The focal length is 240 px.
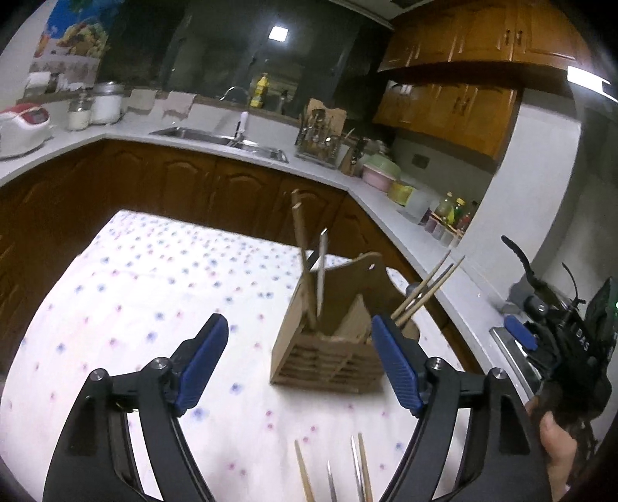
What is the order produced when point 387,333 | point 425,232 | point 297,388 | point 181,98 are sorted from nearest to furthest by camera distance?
point 387,333 < point 297,388 < point 425,232 < point 181,98

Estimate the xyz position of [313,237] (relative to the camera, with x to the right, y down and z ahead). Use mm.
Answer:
(96, -98, 1409)

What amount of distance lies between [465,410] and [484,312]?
378mm

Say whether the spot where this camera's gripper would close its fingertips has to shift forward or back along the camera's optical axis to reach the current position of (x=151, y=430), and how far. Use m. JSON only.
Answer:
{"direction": "back", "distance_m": 0.088}

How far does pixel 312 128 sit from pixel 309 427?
1531 millimetres

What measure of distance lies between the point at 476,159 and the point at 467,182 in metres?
0.23

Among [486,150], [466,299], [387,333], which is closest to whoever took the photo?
[387,333]

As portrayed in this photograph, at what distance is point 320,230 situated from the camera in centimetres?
138.9

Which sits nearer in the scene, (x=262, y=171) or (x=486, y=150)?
(x=486, y=150)

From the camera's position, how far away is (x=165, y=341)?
26.4 cm

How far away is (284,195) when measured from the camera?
124.4cm

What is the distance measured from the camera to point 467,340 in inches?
17.08

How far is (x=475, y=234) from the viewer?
0.76 m

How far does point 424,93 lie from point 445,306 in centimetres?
127.8

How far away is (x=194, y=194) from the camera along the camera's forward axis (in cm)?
115.7

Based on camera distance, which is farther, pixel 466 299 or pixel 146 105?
pixel 146 105

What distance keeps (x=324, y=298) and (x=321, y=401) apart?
14.3 cm

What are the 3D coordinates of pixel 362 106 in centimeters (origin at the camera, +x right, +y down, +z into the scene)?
(53.1, -120.4, 163.4)

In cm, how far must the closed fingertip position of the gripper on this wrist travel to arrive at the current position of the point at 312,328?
9.9

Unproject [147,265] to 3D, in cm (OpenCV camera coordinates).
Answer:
(-26.4, 2.0, 36.0)

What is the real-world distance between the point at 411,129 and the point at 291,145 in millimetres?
836

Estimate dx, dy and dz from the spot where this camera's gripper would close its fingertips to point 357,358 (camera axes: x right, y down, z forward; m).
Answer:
(0.068, 0.084, 0.115)

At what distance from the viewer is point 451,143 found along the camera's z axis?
2.978 feet

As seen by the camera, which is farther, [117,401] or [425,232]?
[425,232]

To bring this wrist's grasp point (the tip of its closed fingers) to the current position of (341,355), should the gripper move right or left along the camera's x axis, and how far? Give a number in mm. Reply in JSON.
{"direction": "right", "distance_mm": 48}

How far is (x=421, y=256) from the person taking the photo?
28.49 inches

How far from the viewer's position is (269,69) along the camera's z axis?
54.80 inches
